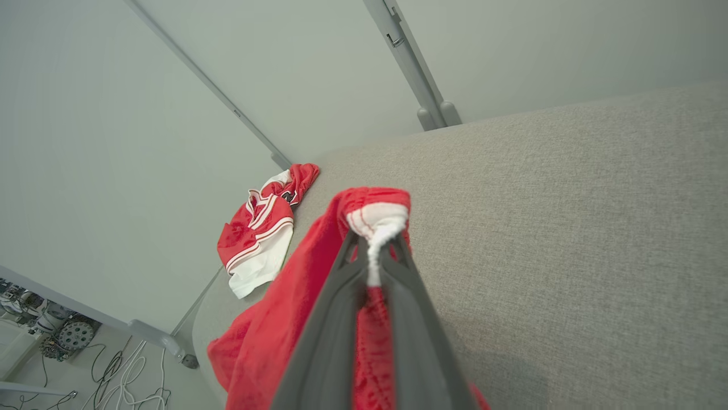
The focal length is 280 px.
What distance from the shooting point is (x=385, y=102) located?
0.794 m

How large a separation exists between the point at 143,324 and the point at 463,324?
4.117ft

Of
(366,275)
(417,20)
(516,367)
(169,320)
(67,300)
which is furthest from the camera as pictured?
(169,320)

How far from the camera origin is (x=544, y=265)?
0.650 feet

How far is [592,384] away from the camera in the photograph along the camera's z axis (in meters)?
0.145

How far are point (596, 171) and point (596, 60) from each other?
1.297ft

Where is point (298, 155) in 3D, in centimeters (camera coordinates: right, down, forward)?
(-30.0, -22.5, 131.8)

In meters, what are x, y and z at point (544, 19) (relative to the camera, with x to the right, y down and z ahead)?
(0.309, -0.315, 0.467)

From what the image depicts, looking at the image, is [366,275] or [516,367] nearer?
[366,275]

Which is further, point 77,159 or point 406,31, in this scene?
point 77,159

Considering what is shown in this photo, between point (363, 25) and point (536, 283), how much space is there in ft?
2.161

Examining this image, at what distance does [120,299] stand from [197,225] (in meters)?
0.356

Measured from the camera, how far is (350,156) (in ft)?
1.731

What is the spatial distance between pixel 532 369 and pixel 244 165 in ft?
4.226

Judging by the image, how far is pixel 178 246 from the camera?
1089 millimetres

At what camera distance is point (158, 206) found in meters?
1.037

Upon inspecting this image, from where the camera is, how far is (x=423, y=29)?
0.591 metres

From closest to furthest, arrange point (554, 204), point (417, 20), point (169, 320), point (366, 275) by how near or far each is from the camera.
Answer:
point (366, 275) → point (554, 204) → point (417, 20) → point (169, 320)

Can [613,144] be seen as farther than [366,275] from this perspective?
Yes

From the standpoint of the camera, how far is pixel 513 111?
2.063 feet

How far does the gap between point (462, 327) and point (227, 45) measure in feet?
3.519

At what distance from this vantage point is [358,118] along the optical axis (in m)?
0.907

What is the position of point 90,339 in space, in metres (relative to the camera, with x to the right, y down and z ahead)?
(-1.878, 0.933, 1.853)
